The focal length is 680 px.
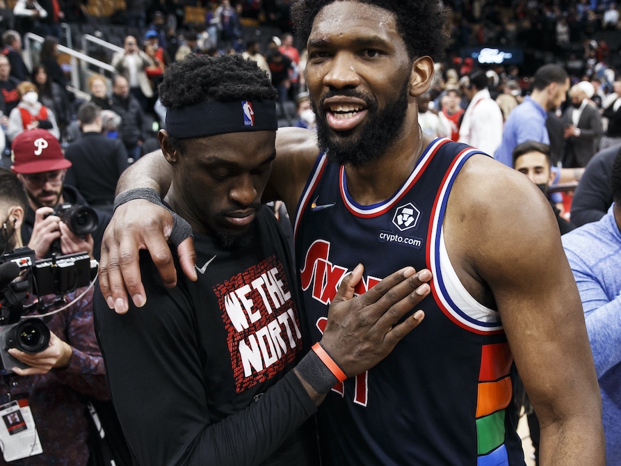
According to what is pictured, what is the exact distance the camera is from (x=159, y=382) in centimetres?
136

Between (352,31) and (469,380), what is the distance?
782 mm

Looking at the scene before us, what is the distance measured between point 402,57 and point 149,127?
27.0 ft

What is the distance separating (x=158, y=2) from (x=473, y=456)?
49.0ft

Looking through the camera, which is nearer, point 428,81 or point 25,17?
point 428,81

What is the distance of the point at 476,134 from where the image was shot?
7072 mm

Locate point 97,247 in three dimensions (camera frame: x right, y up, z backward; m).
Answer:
(-0.97, -0.07, -3.13)

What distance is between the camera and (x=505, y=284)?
4.43ft

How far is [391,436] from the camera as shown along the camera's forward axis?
1.49 m

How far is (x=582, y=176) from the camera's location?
3.83 metres

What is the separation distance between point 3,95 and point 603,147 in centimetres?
757

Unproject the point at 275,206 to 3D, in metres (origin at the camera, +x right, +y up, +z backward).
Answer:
(-0.25, 0.18, -4.84)

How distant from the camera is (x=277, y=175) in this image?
73.7 inches

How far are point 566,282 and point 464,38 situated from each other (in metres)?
22.0

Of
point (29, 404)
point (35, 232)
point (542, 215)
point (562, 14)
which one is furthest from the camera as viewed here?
point (562, 14)

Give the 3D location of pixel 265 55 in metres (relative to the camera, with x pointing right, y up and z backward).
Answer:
(-0.82, 3.23, -12.53)

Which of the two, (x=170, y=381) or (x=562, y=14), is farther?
(x=562, y=14)

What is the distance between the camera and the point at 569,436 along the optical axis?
1.38 meters

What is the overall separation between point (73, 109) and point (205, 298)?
29.7 ft

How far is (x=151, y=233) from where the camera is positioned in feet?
4.49

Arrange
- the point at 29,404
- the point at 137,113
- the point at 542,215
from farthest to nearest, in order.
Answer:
the point at 137,113 → the point at 29,404 → the point at 542,215

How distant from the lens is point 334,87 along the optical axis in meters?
1.48

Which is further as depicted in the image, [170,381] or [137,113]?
[137,113]
